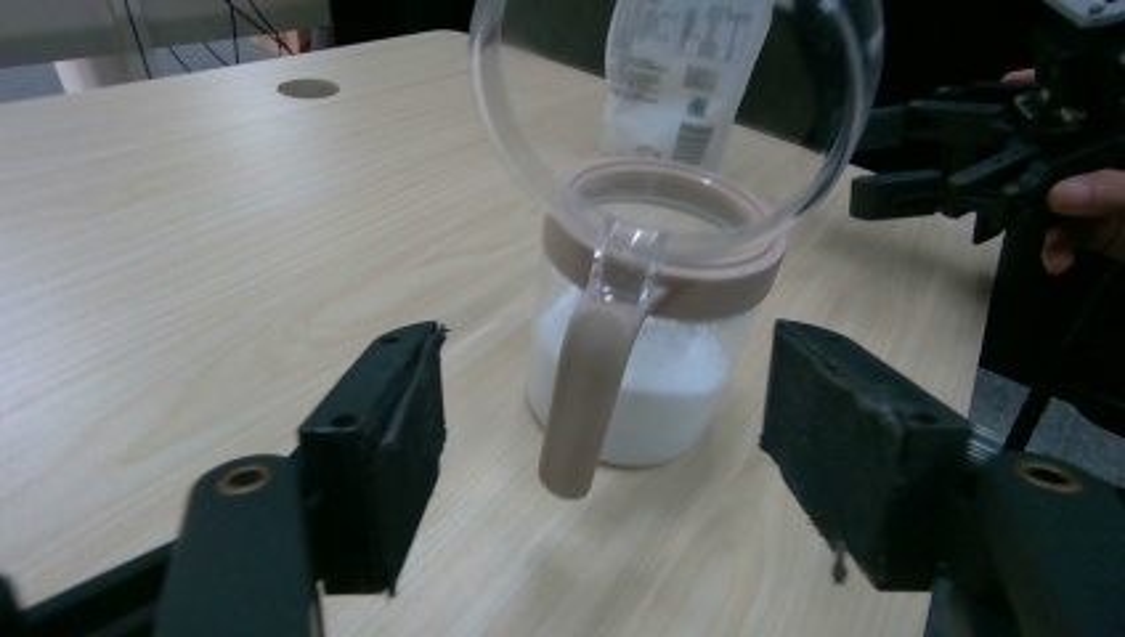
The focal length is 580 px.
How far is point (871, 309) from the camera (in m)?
0.325
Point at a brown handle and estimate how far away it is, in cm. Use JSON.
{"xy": [585, 399], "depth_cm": 15.2}
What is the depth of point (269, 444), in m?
0.207
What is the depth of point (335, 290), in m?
0.279
